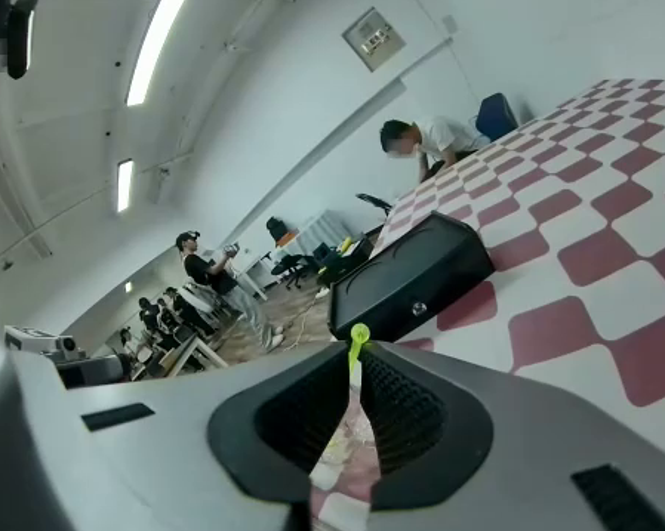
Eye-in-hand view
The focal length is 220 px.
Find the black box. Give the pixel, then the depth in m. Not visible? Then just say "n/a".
x=412, y=274, 0.29 meters

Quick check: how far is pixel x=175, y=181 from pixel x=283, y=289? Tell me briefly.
Straight-line distance, pixel x=175, y=181 to pixel x=283, y=289: 3.15 meters.

